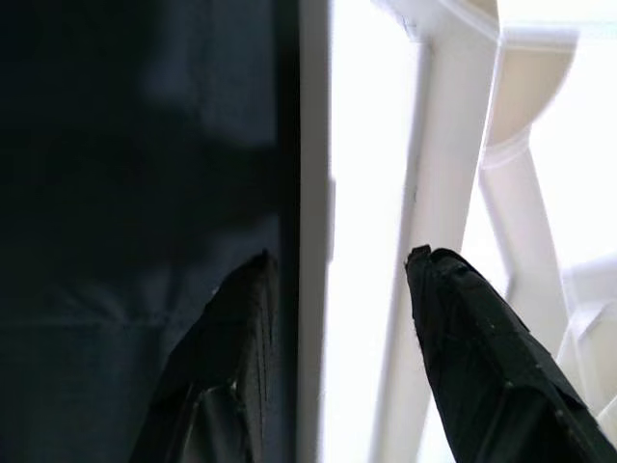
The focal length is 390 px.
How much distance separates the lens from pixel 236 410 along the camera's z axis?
0.205ft

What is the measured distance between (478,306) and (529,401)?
0.018 m

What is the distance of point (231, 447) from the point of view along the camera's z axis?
65 millimetres

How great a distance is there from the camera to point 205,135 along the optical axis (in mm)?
131

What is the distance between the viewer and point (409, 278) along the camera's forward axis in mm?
101

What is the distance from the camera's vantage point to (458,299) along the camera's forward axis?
0.249 feet

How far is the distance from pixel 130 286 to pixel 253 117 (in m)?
0.071

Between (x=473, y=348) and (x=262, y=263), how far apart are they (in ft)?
0.168

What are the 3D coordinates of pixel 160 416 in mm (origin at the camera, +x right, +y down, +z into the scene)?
(-22, 28, 58)

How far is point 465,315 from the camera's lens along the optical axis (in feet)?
0.238

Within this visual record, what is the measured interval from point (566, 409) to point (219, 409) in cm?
5.1

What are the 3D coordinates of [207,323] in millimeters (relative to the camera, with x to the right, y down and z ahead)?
(-19, 18, 73)

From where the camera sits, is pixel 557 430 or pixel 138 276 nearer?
pixel 557 430

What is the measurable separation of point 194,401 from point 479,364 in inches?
1.86

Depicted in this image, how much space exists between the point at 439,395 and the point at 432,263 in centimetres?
2.8

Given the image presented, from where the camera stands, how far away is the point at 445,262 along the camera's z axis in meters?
0.088

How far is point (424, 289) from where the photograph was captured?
0.090 meters

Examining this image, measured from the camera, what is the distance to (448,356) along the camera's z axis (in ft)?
0.256

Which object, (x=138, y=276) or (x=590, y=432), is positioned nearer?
(x=590, y=432)

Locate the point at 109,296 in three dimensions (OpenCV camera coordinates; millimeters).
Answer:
(-66, 23, 130)

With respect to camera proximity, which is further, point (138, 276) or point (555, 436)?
point (138, 276)
